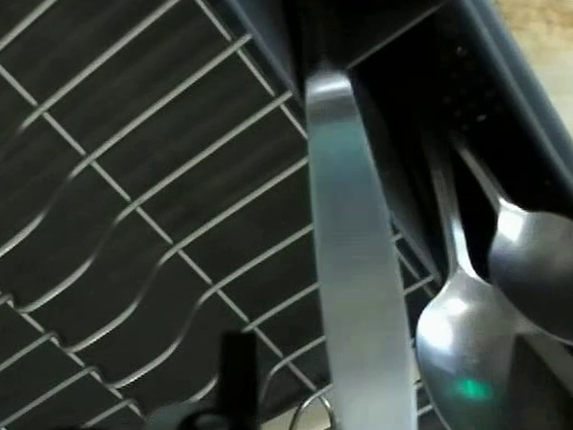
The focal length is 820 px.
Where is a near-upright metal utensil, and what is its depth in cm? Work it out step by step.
Position in the image: (554, 276)
Edge pixels: (498, 288), (556, 215)
Size in the image = √((556 - 498)² + (288 - 215)²) = 93 px
Real size ≈ 3.0 cm
Depth = focal length × real size / size in the image = 820 × 3.0 / 93 = 26.5 cm
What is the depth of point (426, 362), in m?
0.261
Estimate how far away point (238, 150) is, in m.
0.371
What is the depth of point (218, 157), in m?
0.373
